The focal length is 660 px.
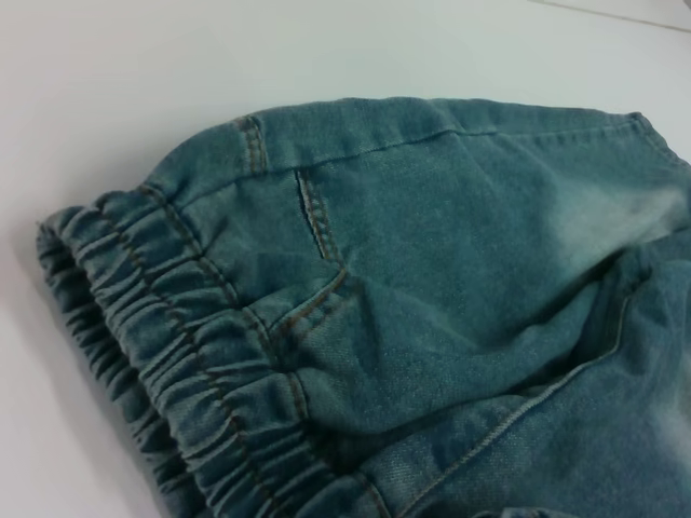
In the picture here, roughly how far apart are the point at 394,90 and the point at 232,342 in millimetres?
224

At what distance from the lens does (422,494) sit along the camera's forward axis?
0.23 meters

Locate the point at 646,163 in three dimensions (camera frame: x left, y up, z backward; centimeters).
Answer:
(-23.0, 7.4, -49.8)

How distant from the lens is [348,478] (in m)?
0.22

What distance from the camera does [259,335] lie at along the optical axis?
0.23 m

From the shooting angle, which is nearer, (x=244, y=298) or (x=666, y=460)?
(x=244, y=298)

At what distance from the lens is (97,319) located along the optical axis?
21.6cm

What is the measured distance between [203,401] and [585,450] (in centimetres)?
16.3

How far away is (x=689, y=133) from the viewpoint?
1.970ft

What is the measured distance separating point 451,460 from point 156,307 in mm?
116

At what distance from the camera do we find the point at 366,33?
408 mm

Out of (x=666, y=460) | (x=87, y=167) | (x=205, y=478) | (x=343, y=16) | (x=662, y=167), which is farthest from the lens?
(x=662, y=167)

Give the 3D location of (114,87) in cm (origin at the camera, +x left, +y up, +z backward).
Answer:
(9.4, 7.4, -28.0)

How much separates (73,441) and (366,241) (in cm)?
15.0

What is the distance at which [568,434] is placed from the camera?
0.871 ft

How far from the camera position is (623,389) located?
279mm

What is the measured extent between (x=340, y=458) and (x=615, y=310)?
0.553 feet

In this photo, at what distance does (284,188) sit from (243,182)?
0.02m

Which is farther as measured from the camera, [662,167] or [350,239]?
[662,167]

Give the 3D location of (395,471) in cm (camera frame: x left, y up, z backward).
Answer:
(-1.9, -7.1, -22.5)

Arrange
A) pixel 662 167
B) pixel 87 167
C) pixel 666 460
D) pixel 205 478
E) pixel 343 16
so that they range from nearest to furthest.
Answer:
pixel 205 478 → pixel 87 167 → pixel 666 460 → pixel 343 16 → pixel 662 167

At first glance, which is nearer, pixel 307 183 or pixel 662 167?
pixel 307 183

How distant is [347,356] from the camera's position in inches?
9.27
